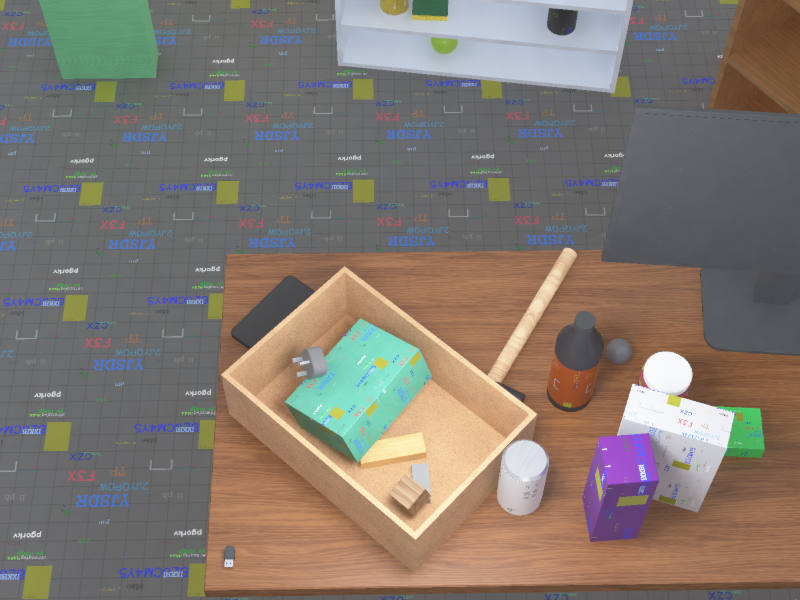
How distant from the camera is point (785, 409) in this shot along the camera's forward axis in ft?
6.709

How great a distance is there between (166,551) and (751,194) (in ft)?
4.906

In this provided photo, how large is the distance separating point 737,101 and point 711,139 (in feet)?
5.504

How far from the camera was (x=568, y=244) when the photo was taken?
127.18 inches

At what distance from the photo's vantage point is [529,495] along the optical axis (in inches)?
74.24

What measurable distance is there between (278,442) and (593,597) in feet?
3.465

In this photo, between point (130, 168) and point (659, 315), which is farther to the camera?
point (130, 168)

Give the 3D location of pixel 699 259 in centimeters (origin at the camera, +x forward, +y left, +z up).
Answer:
(203.7, -45.8, 6.2)

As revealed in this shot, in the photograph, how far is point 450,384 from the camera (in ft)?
6.652

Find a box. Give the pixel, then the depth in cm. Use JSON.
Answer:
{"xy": [619, 487], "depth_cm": 177.4}

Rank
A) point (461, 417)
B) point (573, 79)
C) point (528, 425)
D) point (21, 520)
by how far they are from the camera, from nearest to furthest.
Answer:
1. point (528, 425)
2. point (461, 417)
3. point (21, 520)
4. point (573, 79)

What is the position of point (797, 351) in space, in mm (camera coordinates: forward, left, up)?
(2090, -624, -81)

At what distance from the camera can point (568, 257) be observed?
2.169 meters

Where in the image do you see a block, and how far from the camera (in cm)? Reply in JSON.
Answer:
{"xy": [395, 451], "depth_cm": 197.5}

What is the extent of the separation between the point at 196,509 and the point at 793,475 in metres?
1.347

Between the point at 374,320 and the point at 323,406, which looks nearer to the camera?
the point at 323,406

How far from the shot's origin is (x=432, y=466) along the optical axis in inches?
78.17

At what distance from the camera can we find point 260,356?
198.2 centimetres

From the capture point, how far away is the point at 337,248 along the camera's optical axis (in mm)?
3220
